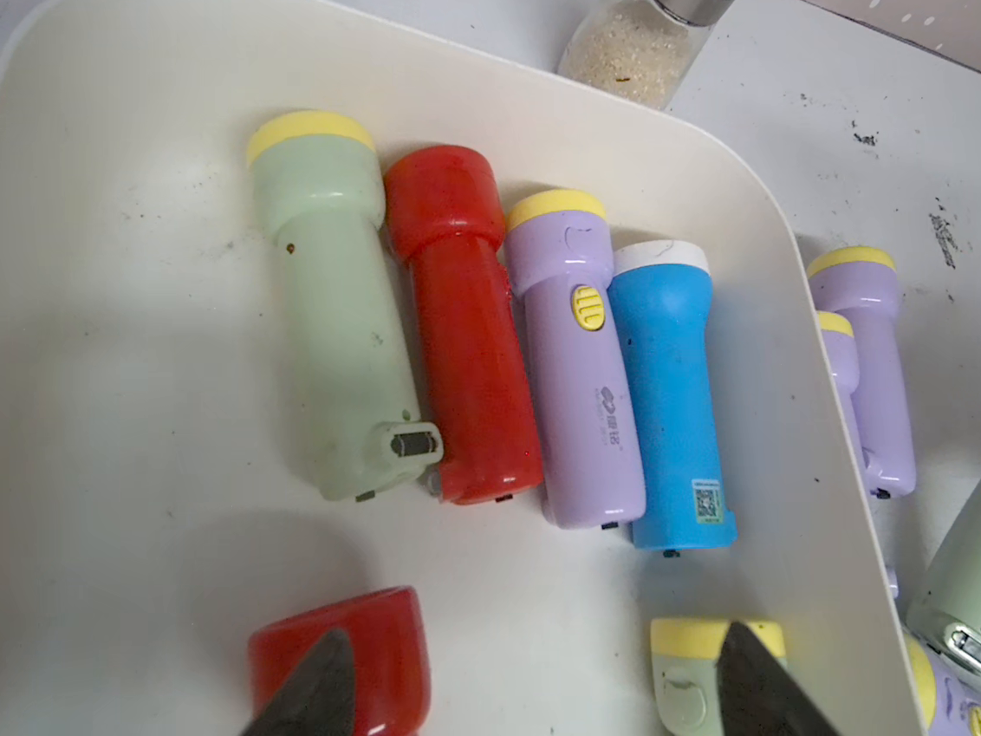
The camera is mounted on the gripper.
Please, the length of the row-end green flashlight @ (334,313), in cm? Somewhere around 12.4 cm.
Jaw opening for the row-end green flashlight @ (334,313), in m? I'd say 0.036 m.
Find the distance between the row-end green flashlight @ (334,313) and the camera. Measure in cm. It's 18.7 cm away.
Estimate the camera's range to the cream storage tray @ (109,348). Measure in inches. The depth is 7.3 in.
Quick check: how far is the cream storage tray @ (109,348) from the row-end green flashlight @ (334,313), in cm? I'd say 7.3 cm.
